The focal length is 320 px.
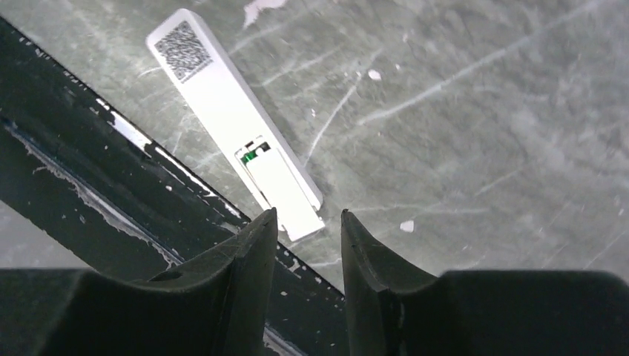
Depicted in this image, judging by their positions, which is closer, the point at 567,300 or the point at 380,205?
the point at 567,300

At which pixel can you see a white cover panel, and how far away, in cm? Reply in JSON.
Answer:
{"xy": [278, 182], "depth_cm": 20.7}

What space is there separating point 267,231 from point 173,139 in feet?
0.486

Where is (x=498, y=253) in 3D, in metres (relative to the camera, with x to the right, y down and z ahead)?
(0.127, 0.055, 0.228)

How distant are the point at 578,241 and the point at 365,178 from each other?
0.506ft

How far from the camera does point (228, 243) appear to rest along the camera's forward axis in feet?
0.333

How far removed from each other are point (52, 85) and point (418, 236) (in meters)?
0.283

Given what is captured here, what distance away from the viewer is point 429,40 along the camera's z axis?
19.9 cm

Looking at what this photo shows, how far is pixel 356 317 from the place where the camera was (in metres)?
0.073

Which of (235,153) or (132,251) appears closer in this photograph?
(235,153)

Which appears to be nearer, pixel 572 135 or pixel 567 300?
pixel 567 300

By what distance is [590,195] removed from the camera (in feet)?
0.698

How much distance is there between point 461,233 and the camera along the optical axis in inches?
8.93

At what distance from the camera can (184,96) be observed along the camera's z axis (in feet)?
0.656

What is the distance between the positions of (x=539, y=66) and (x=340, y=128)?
129mm

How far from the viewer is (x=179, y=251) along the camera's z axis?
24.9 centimetres

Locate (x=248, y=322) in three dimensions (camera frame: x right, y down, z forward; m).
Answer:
(-0.020, 0.040, 0.087)

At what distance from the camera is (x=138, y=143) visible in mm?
232
